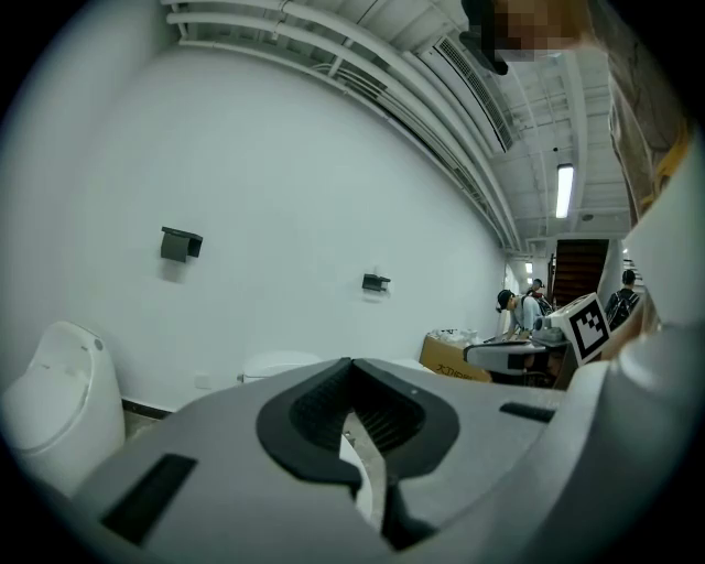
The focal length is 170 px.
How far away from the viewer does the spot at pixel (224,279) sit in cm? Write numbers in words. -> Seventy-two centimetres
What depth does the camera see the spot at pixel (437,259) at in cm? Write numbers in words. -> One hundred sixty-two centimetres
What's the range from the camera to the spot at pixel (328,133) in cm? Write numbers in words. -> Ninety-three centimetres
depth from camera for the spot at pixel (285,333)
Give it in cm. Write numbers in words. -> Eighty-nine centimetres
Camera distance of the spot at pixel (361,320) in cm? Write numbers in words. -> One hundred sixteen centimetres
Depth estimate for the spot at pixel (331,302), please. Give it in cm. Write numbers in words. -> One hundred three centimetres
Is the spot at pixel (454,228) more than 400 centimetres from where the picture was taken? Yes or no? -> No
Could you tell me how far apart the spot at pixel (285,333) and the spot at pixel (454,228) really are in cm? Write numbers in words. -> Two hundred eleven centimetres
